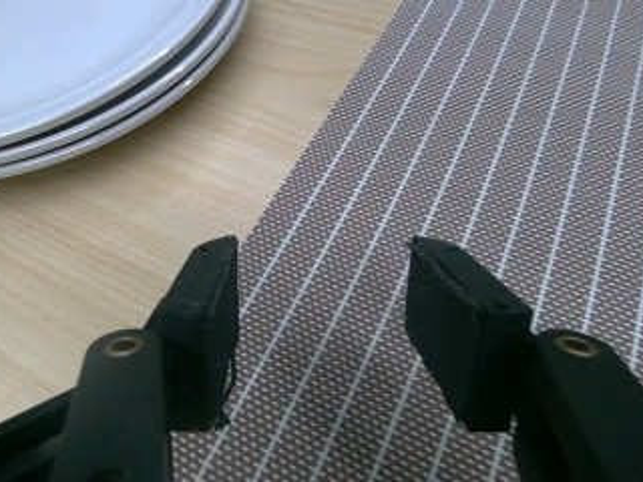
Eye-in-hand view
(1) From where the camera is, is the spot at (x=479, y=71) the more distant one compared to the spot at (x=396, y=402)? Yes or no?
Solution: yes
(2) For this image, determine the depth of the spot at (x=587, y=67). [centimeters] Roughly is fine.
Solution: 18
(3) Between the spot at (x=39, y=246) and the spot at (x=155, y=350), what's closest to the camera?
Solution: spot at (x=155, y=350)
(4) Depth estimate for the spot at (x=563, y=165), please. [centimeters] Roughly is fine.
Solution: 16
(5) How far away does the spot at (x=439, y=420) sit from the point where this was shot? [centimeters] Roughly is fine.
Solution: 12
